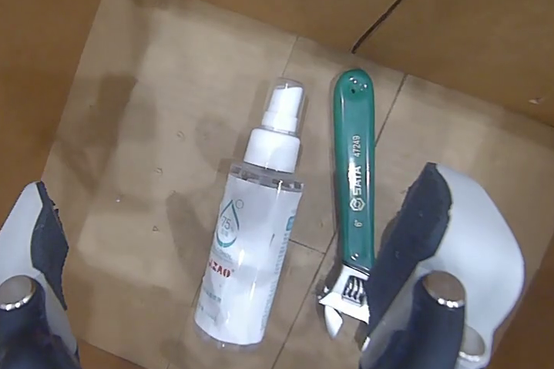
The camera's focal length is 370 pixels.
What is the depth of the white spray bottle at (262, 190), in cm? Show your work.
Real size ~ 13.5 cm
Endpoints: (222, 344), (292, 81)
Size in the image = sqrt((292 - 222)**2 + (344 - 81)**2) = 272 px
Distance = focal length * real size / size in the image = 370 * 13.5 / 272 = 18.4 cm
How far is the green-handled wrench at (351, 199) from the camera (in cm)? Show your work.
Real size ~ 13.3 cm
Endpoints: (344, 313), (360, 70)
Size in the image = sqrt((360 - 344)**2 + (313 - 70)**2) = 244 px
Distance = focal length * real size / size in the image = 370 * 13.3 / 244 = 20.2 cm
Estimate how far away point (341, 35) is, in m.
0.182
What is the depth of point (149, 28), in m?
0.211
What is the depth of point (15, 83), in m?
0.173
